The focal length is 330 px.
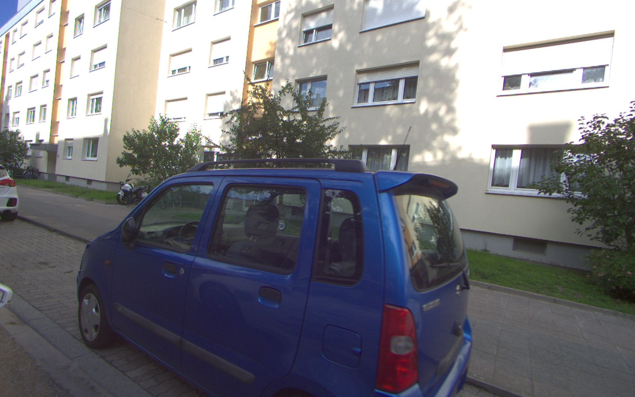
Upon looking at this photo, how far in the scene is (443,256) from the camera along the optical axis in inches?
97.5

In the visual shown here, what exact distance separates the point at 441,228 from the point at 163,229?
218cm

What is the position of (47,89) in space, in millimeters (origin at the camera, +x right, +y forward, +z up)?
(-21691, 26071, 9061)

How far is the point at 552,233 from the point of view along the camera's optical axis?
8.73 m

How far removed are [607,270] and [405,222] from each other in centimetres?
670

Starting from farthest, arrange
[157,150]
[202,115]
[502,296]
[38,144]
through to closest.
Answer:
1. [38,144]
2. [202,115]
3. [157,150]
4. [502,296]

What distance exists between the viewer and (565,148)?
759cm

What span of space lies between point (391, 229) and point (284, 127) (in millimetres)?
8722

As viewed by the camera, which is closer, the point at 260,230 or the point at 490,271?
the point at 260,230

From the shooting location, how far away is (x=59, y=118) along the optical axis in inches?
997

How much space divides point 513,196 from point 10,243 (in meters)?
11.7

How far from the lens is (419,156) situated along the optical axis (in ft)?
35.6

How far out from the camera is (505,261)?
8168mm

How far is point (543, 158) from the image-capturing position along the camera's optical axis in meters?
9.31

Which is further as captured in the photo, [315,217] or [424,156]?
[424,156]

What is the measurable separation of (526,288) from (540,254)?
3.58 meters

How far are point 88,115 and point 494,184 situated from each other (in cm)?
2356

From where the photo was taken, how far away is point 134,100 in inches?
786

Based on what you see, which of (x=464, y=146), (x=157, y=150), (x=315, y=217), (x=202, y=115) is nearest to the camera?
(x=315, y=217)

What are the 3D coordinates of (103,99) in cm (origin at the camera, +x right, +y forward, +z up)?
(-1334, 2016, 641)

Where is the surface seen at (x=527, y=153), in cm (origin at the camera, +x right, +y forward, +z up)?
(614, 961, 154)

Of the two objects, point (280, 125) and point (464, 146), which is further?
point (464, 146)

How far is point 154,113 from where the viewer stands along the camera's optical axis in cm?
2097
